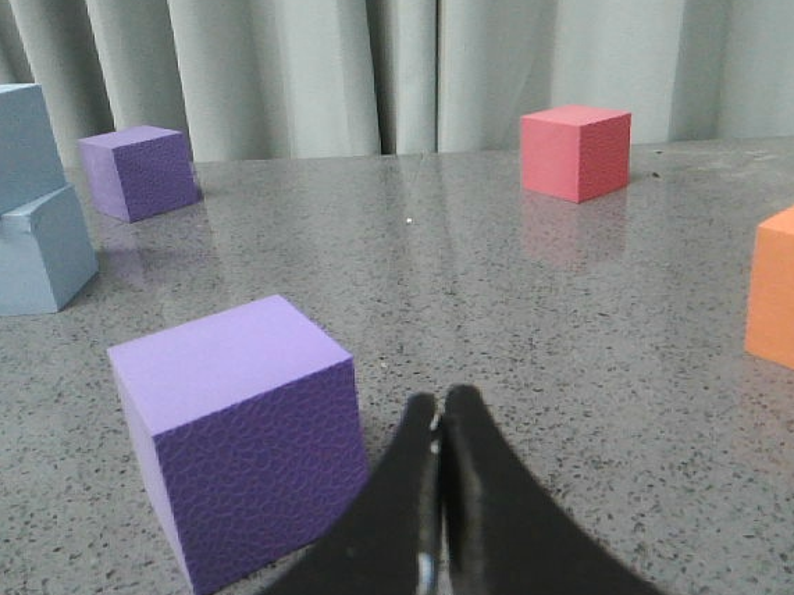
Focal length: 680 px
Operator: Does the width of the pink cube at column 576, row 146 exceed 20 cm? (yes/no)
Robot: No
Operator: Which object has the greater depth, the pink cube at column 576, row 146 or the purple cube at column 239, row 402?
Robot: The pink cube
